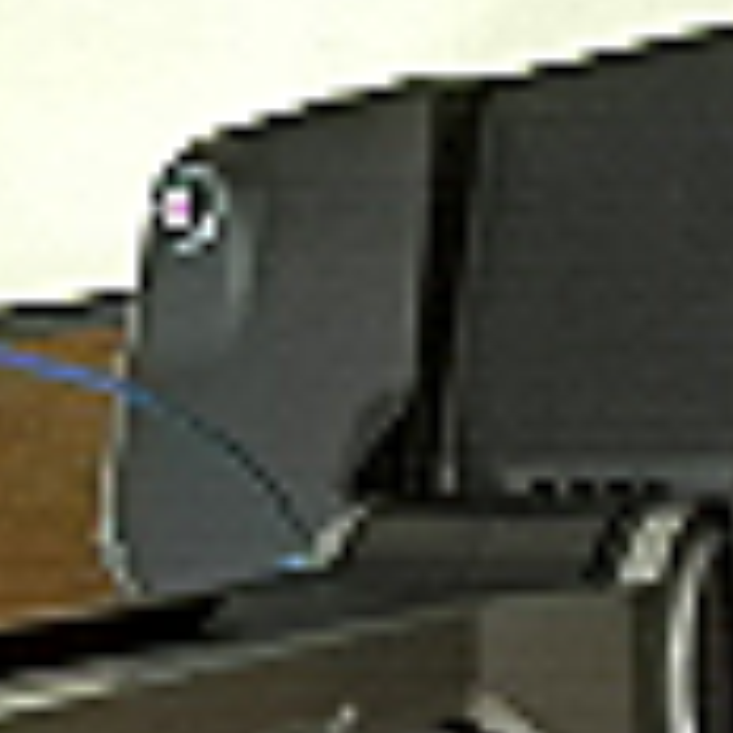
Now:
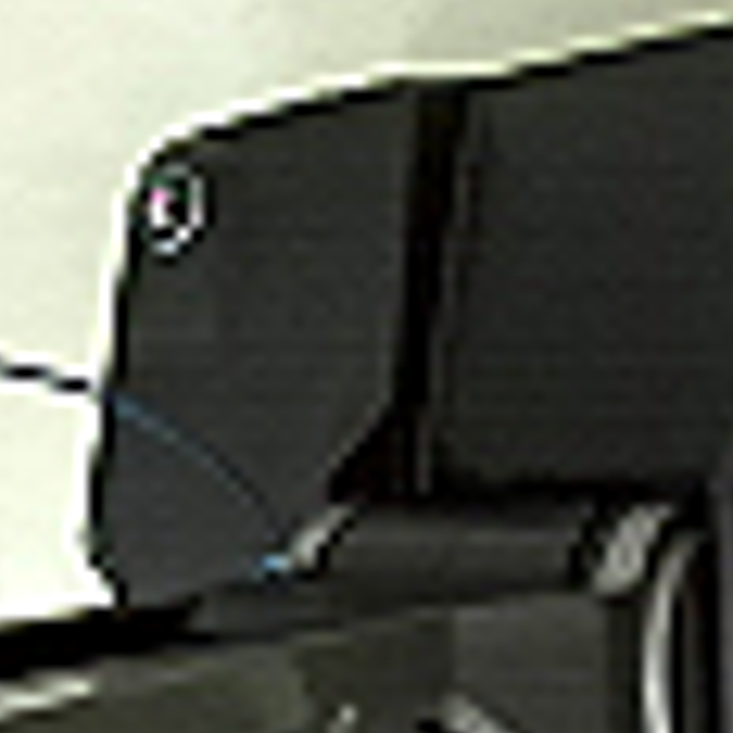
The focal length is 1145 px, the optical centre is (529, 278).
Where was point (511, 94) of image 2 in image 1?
[527, 95]
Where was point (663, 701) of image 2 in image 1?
[688, 698]
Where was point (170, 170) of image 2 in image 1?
[192, 171]
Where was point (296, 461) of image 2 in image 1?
[321, 459]
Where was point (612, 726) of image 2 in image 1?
[638, 724]
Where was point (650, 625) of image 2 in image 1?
[676, 619]
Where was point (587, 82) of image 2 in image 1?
[602, 82]
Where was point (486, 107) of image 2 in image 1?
[502, 107]
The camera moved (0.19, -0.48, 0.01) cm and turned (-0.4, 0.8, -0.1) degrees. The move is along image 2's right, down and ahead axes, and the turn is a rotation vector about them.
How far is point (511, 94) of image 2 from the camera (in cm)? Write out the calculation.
Match in image 1: (527, 95)
Lens distortion: small
Corrected for the turn = (527, 95) rotated by (0.4, -0.8, 0.1) degrees = (511, 87)
Parallax in y = 87 − 94 = -7 px, too small to triangulate
Depth ≈ 65.5 cm
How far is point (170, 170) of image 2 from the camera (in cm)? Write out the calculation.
Match in image 1: (192, 171)
Lens distortion: small
Corrected for the turn = (192, 171) rotated by (0.4, -0.8, 0.1) degrees = (175, 162)
Parallax in y = 162 − 170 = -8 px, too small to triangulate
Depth ≈ 70.1 cm
